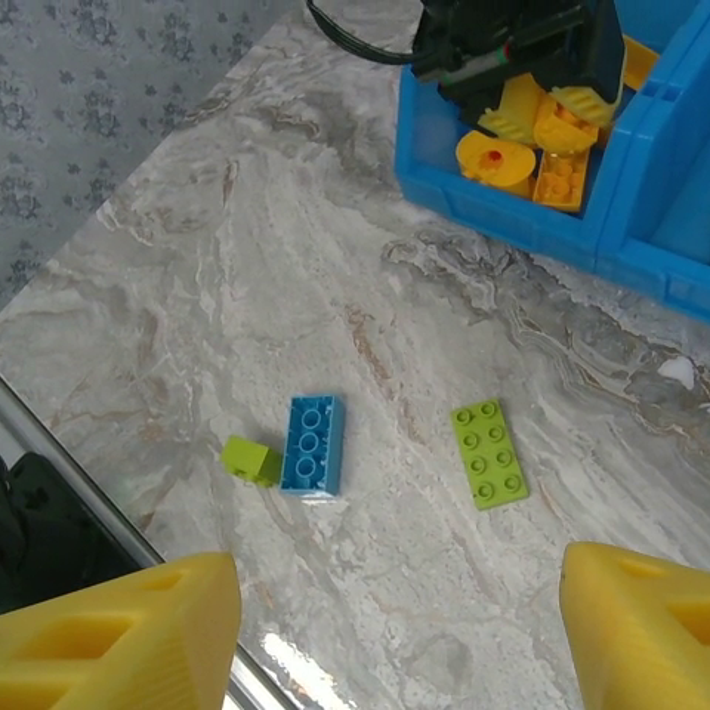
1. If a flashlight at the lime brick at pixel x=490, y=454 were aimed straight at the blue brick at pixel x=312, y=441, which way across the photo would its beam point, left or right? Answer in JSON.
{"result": "left"}
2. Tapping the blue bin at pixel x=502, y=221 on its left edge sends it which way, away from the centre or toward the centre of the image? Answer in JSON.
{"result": "away from the centre"}
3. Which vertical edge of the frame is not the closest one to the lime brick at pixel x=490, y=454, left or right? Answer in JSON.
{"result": "left"}
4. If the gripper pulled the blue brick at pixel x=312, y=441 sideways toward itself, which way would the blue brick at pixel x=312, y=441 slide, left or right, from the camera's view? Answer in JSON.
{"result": "right"}
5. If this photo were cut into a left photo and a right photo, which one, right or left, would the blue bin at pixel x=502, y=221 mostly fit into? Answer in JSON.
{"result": "right"}
